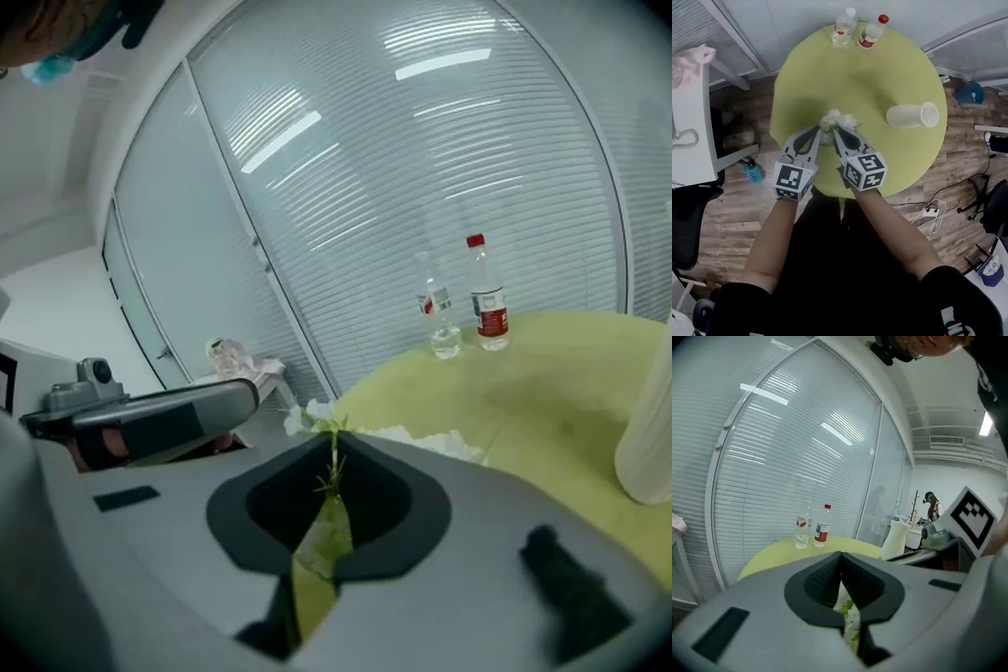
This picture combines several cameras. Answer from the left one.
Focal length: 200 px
Please tell me the depth of the point at (419, 339) as seen from the camera. 59.4 cm
Please tell me the depth of the point at (473, 266) as seen from the camera. 31.9 cm
Please tell me the depth of the point at (370, 191) as seen from the camera. 45.8 cm
Please tell me the depth of the point at (235, 257) as seen from the camera. 67.0 cm
Please tell me the depth of the point at (189, 406) as seen from the camera. 8.3 cm
